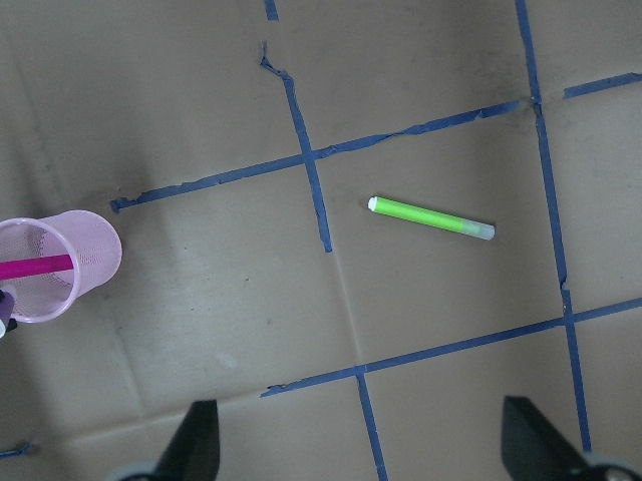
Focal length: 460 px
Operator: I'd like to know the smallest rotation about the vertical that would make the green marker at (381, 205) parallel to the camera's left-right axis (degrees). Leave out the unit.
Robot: 14
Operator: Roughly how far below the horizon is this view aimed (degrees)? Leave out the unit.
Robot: 80
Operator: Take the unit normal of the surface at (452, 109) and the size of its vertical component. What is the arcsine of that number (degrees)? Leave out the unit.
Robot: 90
